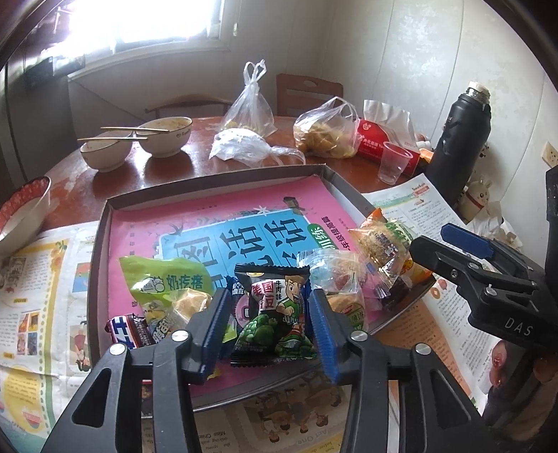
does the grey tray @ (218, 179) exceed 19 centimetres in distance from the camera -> Yes.
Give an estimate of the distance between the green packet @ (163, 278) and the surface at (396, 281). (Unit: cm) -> 18.7 centimetres.
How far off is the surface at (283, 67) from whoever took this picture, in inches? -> 43.2 inches.
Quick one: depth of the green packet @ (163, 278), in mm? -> 136 millimetres.
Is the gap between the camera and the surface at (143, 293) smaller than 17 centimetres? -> Yes.
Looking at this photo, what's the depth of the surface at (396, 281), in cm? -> 16.8 centimetres.
